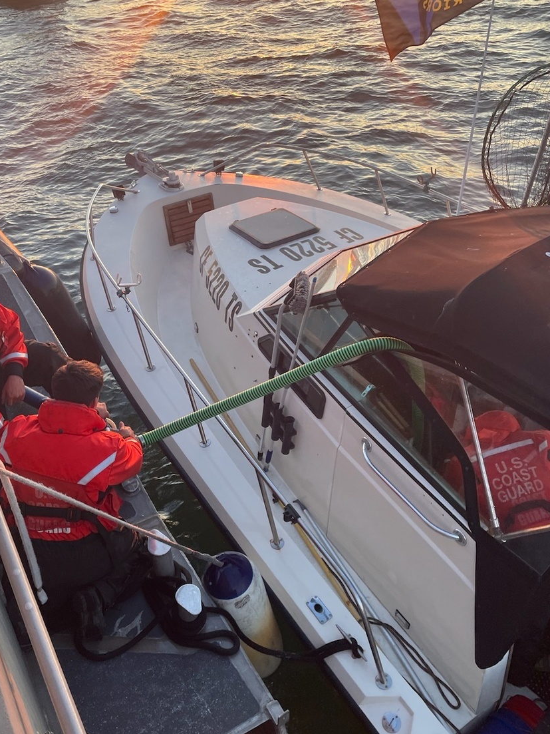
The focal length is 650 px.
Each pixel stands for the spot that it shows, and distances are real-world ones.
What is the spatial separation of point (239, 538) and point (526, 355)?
7.37ft

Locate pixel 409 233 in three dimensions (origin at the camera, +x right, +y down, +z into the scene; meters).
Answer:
(0.85, -0.85, 4.09)

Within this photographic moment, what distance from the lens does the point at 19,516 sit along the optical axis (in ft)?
7.43

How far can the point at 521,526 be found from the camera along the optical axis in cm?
292

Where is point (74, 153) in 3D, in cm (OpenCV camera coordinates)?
(-382, -407, 1211)

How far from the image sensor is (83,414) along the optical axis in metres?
3.00

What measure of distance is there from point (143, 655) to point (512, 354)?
223 centimetres

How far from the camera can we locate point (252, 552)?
4.06m

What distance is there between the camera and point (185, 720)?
2958 millimetres

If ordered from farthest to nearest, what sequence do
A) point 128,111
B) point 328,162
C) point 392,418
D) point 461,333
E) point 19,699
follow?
1. point 128,111
2. point 328,162
3. point 392,418
4. point 461,333
5. point 19,699

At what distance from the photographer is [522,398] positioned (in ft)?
8.72

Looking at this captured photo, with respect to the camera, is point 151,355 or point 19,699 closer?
point 19,699

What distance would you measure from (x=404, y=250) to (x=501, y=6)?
631 inches

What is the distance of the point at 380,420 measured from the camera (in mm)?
3421

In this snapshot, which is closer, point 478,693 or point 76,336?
point 478,693

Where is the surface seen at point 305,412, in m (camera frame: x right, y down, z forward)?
(0.18, 0.27, 3.92)

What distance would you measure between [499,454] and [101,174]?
9986 millimetres

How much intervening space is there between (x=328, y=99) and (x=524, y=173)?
5.07m

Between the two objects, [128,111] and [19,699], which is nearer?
[19,699]

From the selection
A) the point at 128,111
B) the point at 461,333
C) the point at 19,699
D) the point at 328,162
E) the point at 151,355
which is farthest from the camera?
the point at 128,111

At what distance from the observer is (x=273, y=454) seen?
4.41m

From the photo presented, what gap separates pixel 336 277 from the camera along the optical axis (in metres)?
4.23

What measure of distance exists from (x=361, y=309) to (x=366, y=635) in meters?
1.65
